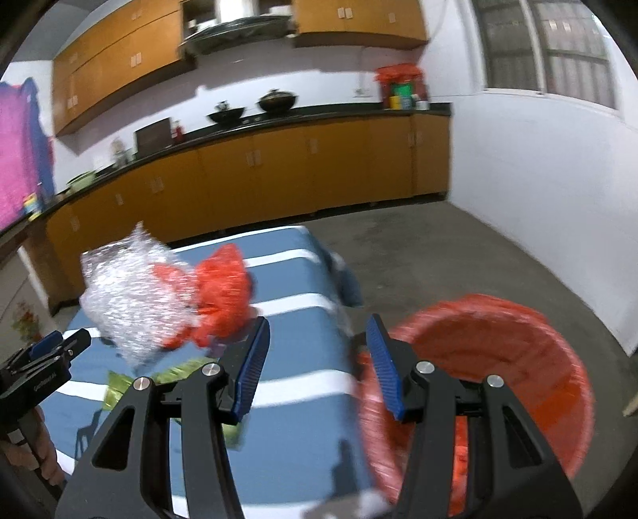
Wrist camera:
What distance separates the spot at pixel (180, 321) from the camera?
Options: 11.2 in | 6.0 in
11.2 in
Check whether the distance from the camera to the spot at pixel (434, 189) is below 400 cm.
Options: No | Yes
Yes
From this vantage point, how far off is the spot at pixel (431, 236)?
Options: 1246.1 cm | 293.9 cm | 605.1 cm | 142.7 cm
142.7 cm
